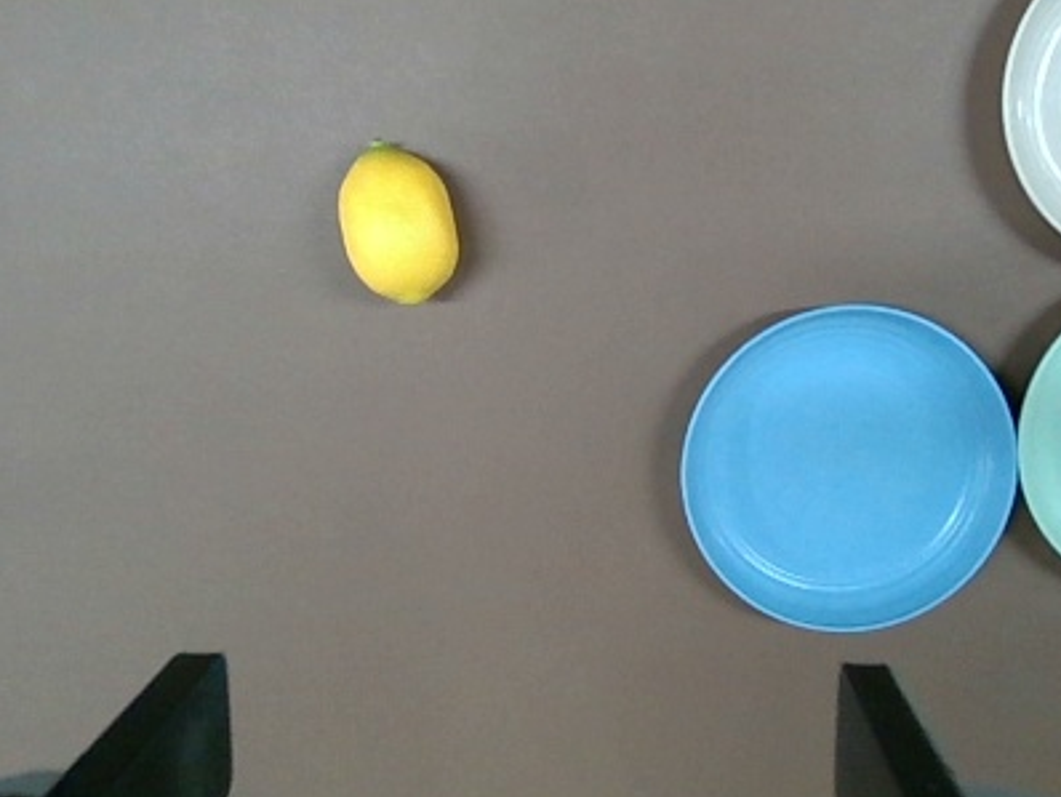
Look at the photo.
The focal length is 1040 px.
Which is shorter in length in real life, the lemon at pixel (393, 198) or the blue plate at pixel (849, 459)?
The lemon.
Determine if the lemon at pixel (393, 198) sits right or left of the blue plate at pixel (849, 459) in the picture.
Left.
To head to the lemon at pixel (393, 198), should the blue plate at pixel (849, 459) move down or up in the image?
Up.
